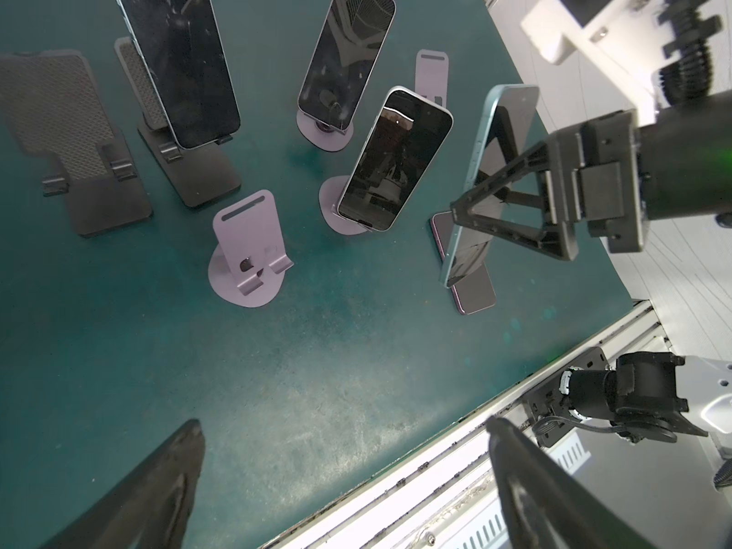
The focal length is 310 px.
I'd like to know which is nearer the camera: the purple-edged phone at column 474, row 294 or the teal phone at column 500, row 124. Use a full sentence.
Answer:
Between the purple-edged phone at column 474, row 294 and the teal phone at column 500, row 124, the one closer to the camera is the teal phone.
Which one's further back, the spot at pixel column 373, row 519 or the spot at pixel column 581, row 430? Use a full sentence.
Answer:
As for the spot at pixel column 373, row 519 and the spot at pixel column 581, row 430, the farther away is the spot at pixel column 581, row 430.
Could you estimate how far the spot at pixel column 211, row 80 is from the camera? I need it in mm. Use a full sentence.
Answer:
Along the camera's viewing axis, the spot at pixel column 211, row 80 is 280 mm out.
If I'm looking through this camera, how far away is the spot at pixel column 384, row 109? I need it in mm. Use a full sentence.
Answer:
Along the camera's viewing axis, the spot at pixel column 384, row 109 is 289 mm out.
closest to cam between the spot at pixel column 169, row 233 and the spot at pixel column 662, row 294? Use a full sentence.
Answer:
Of the spot at pixel column 169, row 233 and the spot at pixel column 662, row 294, nearest the camera position is the spot at pixel column 169, row 233.
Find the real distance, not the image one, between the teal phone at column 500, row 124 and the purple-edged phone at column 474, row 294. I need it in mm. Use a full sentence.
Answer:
As the crow flies, the teal phone at column 500, row 124 to the purple-edged phone at column 474, row 294 is 297 mm.
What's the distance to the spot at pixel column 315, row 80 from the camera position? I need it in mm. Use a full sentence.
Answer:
The spot at pixel column 315, row 80 is at a depth of 364 mm.
